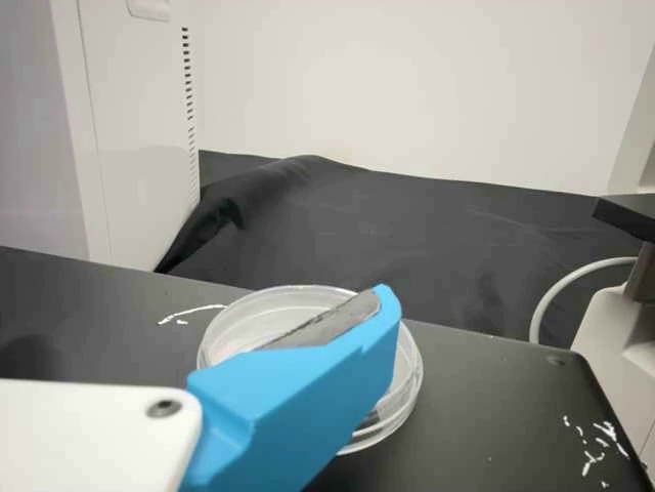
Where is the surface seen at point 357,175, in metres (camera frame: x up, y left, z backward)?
(0.164, -0.069, -1.052)

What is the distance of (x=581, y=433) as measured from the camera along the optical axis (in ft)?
0.599

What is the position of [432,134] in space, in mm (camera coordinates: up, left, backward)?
(274, -259, -1111)

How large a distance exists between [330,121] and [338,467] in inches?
41.52

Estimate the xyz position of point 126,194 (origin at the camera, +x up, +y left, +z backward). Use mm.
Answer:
(45, 179, -398)

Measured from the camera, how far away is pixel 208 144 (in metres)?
1.224

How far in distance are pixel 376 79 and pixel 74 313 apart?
979mm

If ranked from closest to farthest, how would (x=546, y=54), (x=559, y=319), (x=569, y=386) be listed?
(x=569, y=386)
(x=559, y=319)
(x=546, y=54)

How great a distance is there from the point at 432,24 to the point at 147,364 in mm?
1026

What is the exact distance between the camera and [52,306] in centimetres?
24.0

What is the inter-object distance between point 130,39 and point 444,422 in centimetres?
37.9

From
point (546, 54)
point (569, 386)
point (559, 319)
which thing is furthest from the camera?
point (546, 54)

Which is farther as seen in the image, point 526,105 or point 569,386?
point 526,105

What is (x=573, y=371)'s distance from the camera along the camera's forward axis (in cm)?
21.6

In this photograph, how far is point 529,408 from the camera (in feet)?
0.635

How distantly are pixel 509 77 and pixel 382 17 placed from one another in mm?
319

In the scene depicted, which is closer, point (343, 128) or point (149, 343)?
point (149, 343)

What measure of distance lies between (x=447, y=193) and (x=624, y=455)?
84.2 centimetres

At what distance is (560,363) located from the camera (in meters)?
0.222

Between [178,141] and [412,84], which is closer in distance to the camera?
[178,141]

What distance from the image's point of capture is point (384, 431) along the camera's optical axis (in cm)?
17.5

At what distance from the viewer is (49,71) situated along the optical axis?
0.281 m

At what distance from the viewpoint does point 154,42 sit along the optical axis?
1.421ft
